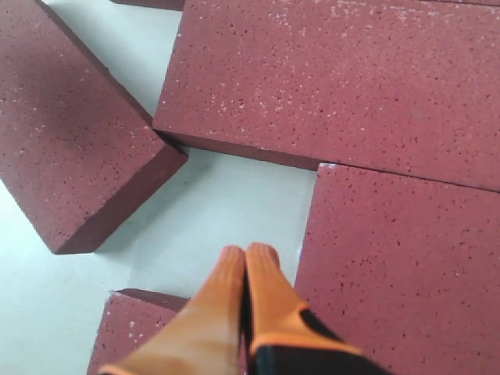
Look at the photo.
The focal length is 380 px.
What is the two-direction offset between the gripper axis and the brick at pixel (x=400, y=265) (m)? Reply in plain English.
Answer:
To center the brick at pixel (x=400, y=265) on the tool axis, the gripper moves 0.093 meters to the right and 0.063 meters down.
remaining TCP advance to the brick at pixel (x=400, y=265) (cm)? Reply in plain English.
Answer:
Along where the gripper points, the separation between its tips and the brick at pixel (x=400, y=265) is 9.6 centimeters.
